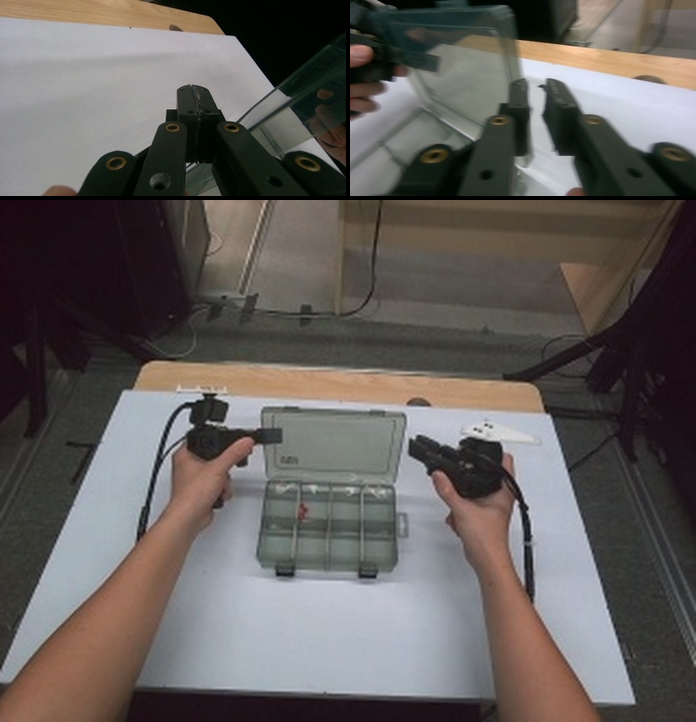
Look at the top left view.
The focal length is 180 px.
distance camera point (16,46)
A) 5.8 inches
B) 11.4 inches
A)
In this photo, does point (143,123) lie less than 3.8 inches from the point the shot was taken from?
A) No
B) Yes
A)
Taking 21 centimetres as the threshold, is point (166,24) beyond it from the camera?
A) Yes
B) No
A)
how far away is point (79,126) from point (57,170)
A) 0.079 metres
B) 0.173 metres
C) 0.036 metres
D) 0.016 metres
C)
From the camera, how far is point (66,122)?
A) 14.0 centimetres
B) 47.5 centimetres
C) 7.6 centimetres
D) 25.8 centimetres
A)
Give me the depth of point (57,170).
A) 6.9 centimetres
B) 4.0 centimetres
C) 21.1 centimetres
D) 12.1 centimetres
D)
